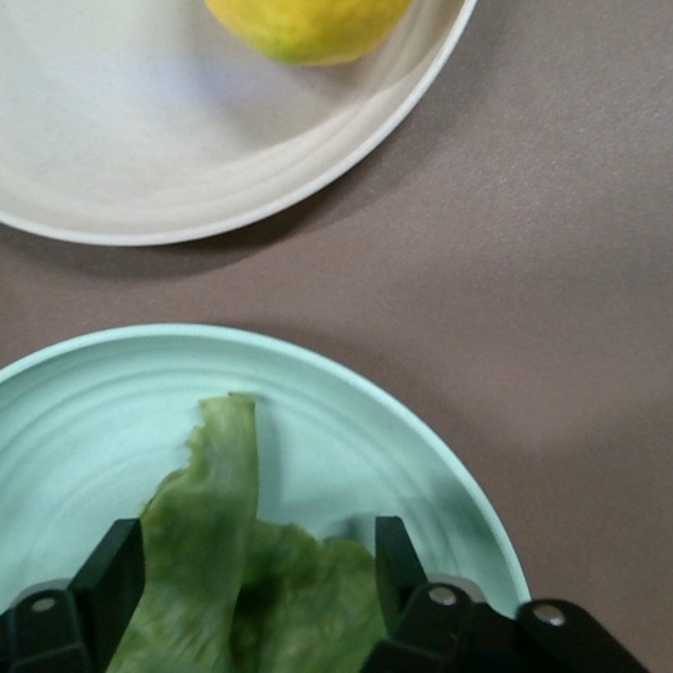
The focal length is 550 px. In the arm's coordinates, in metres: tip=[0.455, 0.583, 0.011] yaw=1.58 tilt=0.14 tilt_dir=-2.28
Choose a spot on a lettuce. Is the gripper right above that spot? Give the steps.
Lettuce: at (245, 596)
Spot straight below the gripper: (258, 535)
Gap right in the picture: about -0.003 m
Gap up in the picture: about -0.015 m
Picture right, in the arm's axes = (cos(yaw), sin(yaw)) = (cos(1.58), sin(1.58)) = (-0.009, 1.000)
Picture up, in the arm's axes = (-sin(yaw), cos(yaw)) = (-1.000, -0.009)
Move = gap right * picture right + gap up * picture up = -0.003 * (-0.009, 1.000) + (-0.015) * (-1.000, -0.009) = (0.015, -0.003) m
Goal = tip + move = (0.455, 0.583) + (0.015, -0.003) = (0.470, 0.580) m
Length of the move = sqrt(0.015^2 + (-0.003)^2) = 0.015 m
Lined up (within 0.02 m)? 0.015 < 0.02, so yes
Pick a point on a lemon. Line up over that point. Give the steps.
Lemon: at (299, 31)
Spot straight below the gripper: (258, 535)
Gap right in the picture: about 0.017 m
Gap up in the picture: about 0.130 m
Picture right, in the arm's axes = (cos(yaw), sin(yaw)) = (cos(1.58), sin(1.58)) = (-0.009, 1.000)
Picture up, in the arm's axes = (-sin(yaw), cos(yaw)) = (-1.000, -0.009)
Move = gap right * picture right + gap up * picture up = 0.017 * (-0.009, 1.000) + 0.130 * (-1.000, -0.009) = (-0.130, 0.016) m
Goal = tip + move = (0.455, 0.583) + (-0.130, 0.016) = (0.325, 0.599) m
Length of the move = sqrt((-0.130)^2 + 0.016^2) = 0.131 m
Lined up to begin with (within 0.02 m)? 0.131 >= 0.02, so no
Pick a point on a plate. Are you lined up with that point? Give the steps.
Plate: at (89, 120)
Spot straight below the gripper: (258, 535)
Gap right in the picture: about -0.049 m
Gap up in the picture: about 0.126 m
Picture right, in the arm's axes = (cos(yaw), sin(yaw)) = (cos(1.58), sin(1.58)) = (-0.009, 1.000)
Picture up, in the arm's axes = (-sin(yaw), cos(yaw)) = (-1.000, -0.009)
Move = gap right * picture right + gap up * picture up = -0.049 * (-0.009, 1.000) + 0.126 * (-1.000, -0.009) = (-0.126, -0.050) m
Goal = tip + move = (0.455, 0.583) + (-0.126, -0.050) = (0.329, 0.533) m
Length of the move = sqrt((-0.126)^2 + (-0.050)^2) = 0.136 m
Lined up (within 0.02 m)? 0.136 >= 0.02, so no
